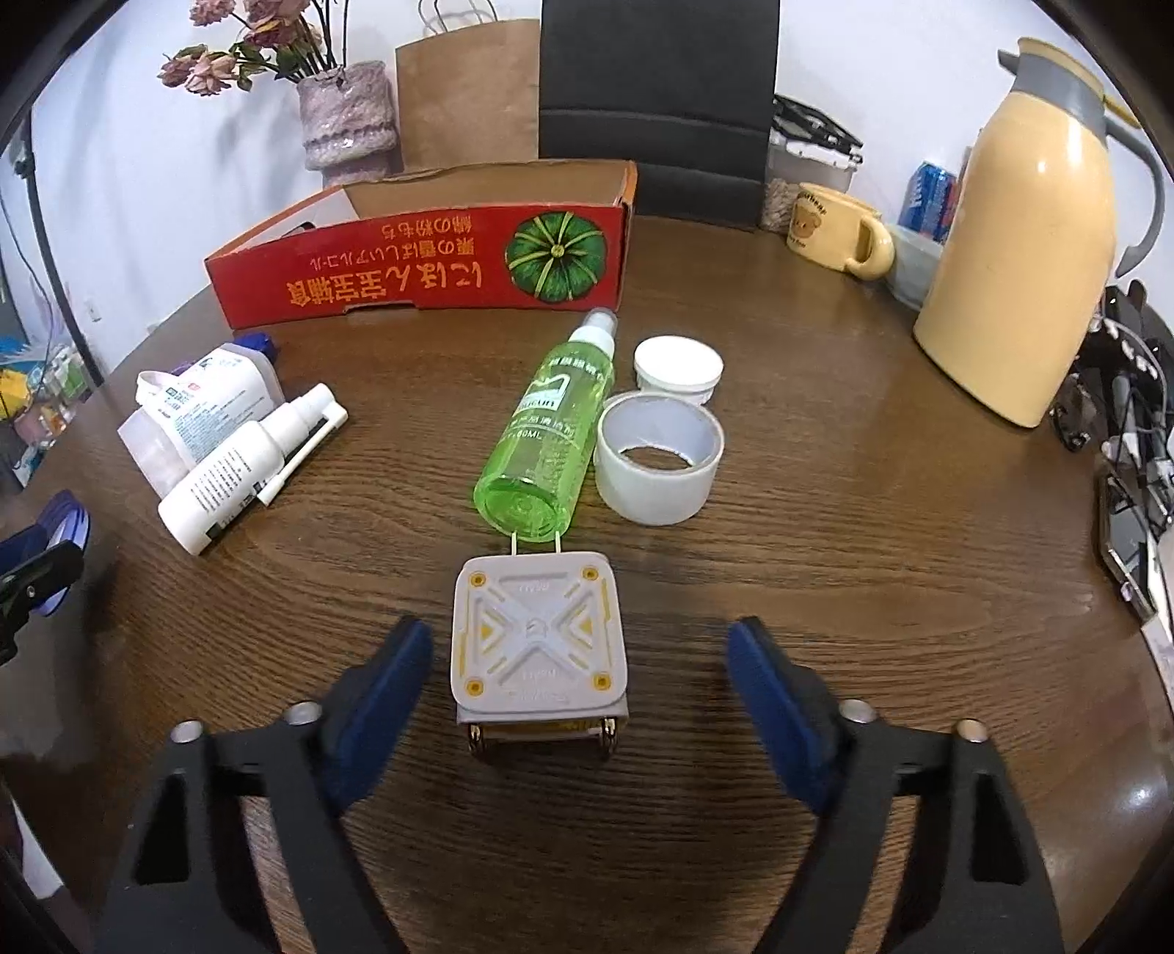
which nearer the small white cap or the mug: small white cap
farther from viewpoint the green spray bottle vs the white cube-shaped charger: green spray bottle
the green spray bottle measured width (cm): 3
